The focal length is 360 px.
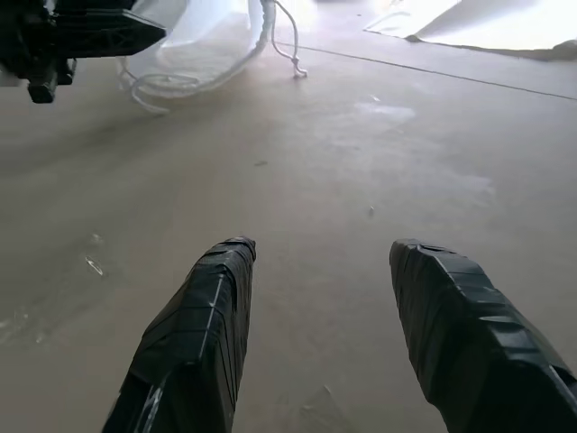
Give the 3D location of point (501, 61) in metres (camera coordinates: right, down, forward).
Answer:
(0.199, -0.144, 0.320)

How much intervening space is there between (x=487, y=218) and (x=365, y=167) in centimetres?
7.6

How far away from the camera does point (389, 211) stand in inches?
7.40

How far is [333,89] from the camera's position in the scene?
0.319 m

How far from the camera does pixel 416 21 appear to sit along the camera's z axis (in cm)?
40.2

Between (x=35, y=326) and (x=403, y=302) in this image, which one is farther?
(x=35, y=326)

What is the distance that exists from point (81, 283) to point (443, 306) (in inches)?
6.85

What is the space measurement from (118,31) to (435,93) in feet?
0.799

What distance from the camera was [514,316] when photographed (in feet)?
0.200

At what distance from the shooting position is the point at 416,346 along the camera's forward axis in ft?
0.260

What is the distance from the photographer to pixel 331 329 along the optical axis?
0.139 meters

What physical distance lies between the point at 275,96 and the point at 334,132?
90 mm

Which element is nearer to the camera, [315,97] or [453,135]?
[453,135]

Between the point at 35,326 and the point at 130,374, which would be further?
the point at 35,326

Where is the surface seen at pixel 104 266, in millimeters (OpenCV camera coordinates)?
(-95, 25, 185)

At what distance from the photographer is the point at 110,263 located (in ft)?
0.609

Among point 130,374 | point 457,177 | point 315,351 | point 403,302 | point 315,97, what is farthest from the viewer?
point 315,97

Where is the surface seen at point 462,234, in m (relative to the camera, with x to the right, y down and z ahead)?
(0.085, 0.008, 0.168)

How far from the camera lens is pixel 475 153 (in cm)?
21.8

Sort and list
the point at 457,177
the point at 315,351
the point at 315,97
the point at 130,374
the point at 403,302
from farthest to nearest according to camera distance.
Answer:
the point at 315,97 > the point at 457,177 > the point at 315,351 > the point at 403,302 > the point at 130,374

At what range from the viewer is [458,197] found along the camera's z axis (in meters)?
0.190

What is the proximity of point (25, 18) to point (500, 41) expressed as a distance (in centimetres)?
39.8

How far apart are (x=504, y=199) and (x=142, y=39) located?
25.2cm
